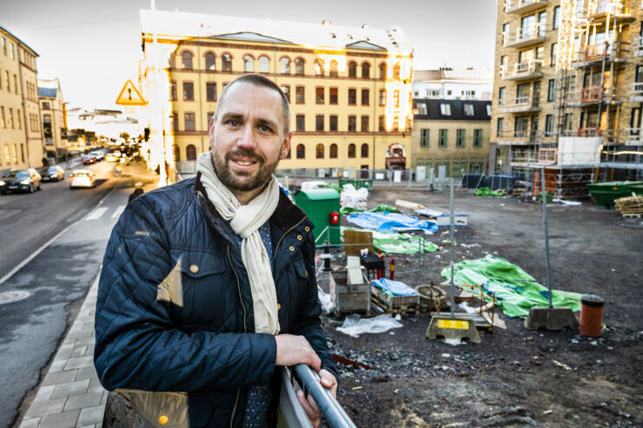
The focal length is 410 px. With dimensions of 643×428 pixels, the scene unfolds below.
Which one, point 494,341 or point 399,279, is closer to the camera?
point 494,341

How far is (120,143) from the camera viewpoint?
231ft

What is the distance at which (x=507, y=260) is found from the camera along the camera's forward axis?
1412 centimetres

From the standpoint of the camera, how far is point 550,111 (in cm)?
3662

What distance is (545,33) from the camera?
36406mm

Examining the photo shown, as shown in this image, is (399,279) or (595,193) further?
(595,193)

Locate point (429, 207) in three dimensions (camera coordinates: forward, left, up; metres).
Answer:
(26.55, -7.06, 0.40)

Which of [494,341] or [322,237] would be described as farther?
[322,237]

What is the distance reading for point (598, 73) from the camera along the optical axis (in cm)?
3281

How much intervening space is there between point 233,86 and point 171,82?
152 feet

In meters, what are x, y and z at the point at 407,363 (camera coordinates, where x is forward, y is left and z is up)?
(7.23, -1.54, -2.66)

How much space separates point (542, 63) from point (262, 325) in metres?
42.7

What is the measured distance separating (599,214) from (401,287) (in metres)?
19.5

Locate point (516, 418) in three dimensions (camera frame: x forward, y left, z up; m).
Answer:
(5.50, -2.63, -2.77)

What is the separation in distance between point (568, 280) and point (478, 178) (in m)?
29.0

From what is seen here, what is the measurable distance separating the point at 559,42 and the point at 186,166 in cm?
3715

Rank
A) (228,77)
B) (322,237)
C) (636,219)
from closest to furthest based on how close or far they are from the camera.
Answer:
1. (322,237)
2. (636,219)
3. (228,77)

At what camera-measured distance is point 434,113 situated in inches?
2100

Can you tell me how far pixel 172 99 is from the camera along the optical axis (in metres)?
43.9

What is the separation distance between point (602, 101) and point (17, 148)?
174 feet

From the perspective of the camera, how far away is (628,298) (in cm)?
1051

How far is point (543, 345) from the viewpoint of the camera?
8.10 metres

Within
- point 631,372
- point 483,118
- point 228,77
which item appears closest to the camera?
point 631,372
